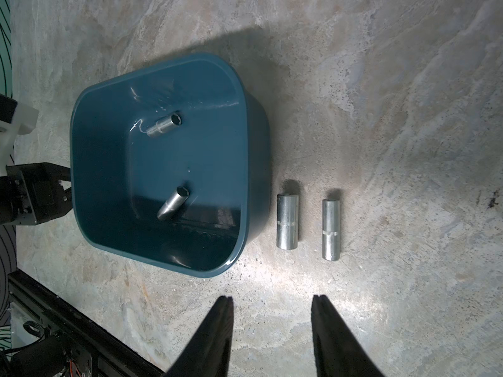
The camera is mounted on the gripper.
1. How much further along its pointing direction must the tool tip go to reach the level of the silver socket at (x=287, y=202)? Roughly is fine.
10 cm
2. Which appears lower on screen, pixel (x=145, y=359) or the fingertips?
pixel (x=145, y=359)
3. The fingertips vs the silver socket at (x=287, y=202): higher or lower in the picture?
lower
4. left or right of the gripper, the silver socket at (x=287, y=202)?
right
